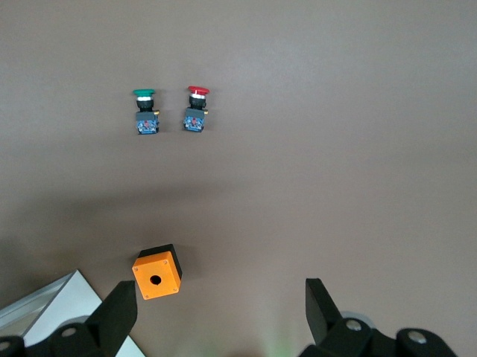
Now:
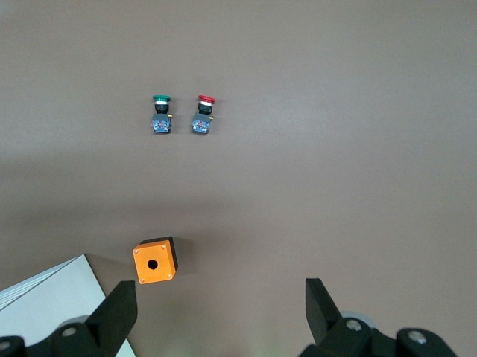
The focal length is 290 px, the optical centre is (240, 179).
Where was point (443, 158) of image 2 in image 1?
[465, 140]
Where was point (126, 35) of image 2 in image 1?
[88, 10]
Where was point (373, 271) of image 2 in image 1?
[384, 261]
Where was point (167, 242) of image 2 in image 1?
[168, 254]
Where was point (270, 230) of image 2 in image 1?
[278, 230]
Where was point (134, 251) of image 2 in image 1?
[134, 267]
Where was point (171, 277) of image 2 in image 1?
[177, 290]
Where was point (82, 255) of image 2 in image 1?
[76, 272]
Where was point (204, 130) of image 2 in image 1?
[199, 128]
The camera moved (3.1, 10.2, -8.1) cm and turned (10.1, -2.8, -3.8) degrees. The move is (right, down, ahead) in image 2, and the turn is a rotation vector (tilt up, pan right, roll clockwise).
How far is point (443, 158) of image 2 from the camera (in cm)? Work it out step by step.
Match in image 1: (465, 140)
Lens distortion: small
Without the rotation = (465, 140) rotated by (-10.1, 2.8, 3.8) degrees = (488, 207)
Shift in y = 207 - 158 = 49 px
Pixels from centre = 207 - 179 = 28 px
Depth = (focal length * move down - pixels from centre * move ahead) / shift = (290 * 10.2 - 28 * (-8.1)) / 49 = (2958 - (-226.8)) / 49 = 3184.8 / 49 = 65.0 cm
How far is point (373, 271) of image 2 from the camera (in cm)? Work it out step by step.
Match in image 1: (384, 261)
Lens distortion: small
Without the rotation = (384, 261) rotated by (-10.1, 2.8, 3.8) degrees = (406, 334)
Shift in y = 334 - 271 = 63 px
Pixels from centre = 334 - 179 = 155 px
Depth = (focal length * move down - pixels from centre * move ahead) / shift = (290 * 10.2 - 155 * (-8.1)) / 63 = (2958 - (-1255.5)) / 63 = 4213.5 / 63 = 66.9 cm
